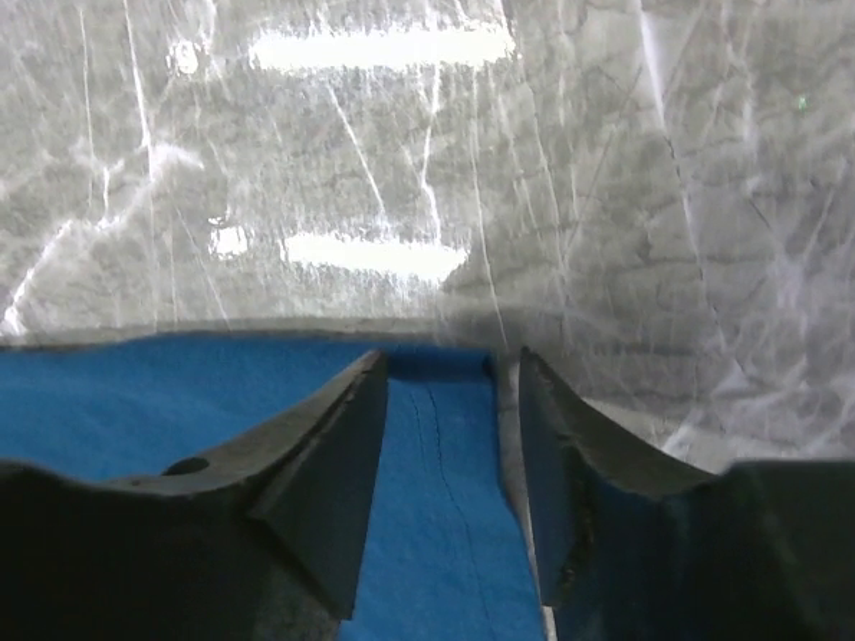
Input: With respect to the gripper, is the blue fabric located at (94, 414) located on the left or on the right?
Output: Left
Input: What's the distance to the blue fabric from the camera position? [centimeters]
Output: 22.2 cm
